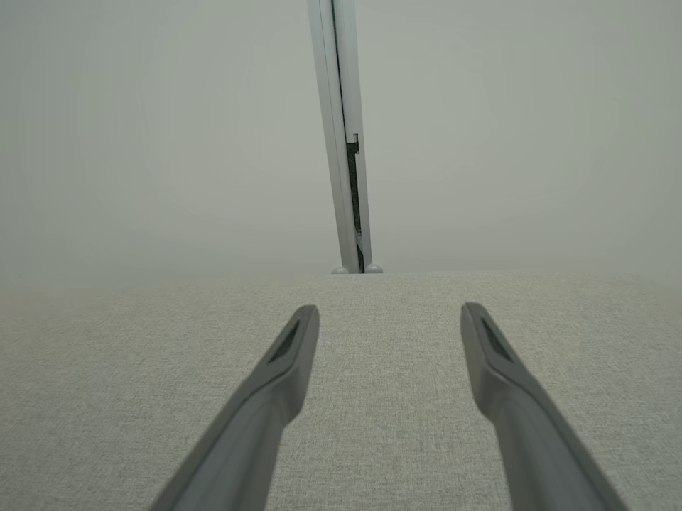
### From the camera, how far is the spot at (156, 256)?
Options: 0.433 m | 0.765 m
0.765 m

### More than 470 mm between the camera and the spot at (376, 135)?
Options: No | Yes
Yes

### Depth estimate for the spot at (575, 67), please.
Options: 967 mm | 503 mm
503 mm

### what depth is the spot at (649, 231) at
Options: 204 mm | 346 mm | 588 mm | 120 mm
588 mm

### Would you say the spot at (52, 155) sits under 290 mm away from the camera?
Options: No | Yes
No

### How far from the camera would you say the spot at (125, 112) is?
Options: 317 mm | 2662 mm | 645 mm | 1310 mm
645 mm

